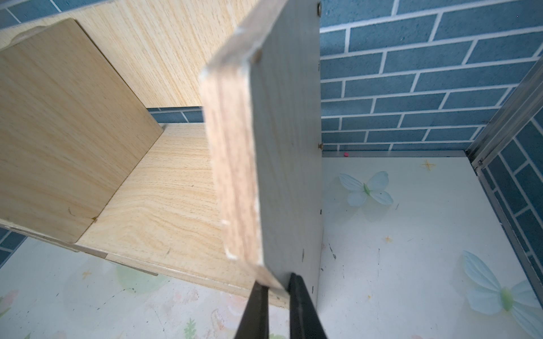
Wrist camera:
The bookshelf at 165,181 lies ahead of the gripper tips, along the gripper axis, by 110 mm.
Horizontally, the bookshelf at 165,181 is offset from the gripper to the left.
